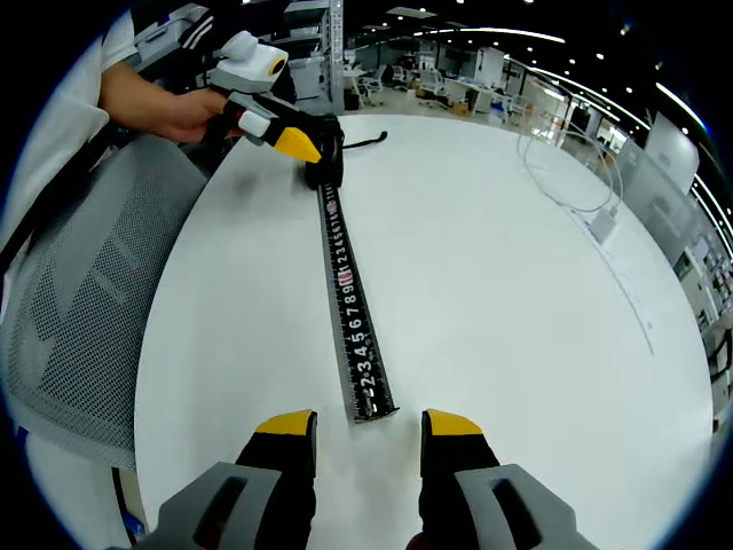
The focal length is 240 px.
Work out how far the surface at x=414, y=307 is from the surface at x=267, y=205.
About 0.21 m
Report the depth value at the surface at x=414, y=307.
About 0.18 m
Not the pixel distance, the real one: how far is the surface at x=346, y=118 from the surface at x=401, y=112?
About 3.48 m
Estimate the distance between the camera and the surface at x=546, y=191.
About 0.32 m
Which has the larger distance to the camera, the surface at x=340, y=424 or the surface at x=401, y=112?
The surface at x=401, y=112
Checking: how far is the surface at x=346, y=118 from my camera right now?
About 0.47 m
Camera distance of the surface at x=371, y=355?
About 0.14 m
